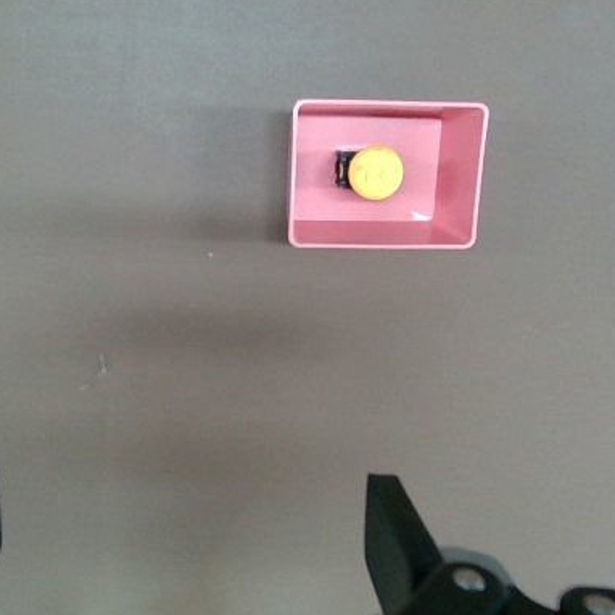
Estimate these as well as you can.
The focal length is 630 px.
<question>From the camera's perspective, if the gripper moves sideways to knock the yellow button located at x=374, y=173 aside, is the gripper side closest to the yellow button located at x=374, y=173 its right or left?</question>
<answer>right</answer>
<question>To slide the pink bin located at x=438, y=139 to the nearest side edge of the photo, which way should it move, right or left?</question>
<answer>right</answer>
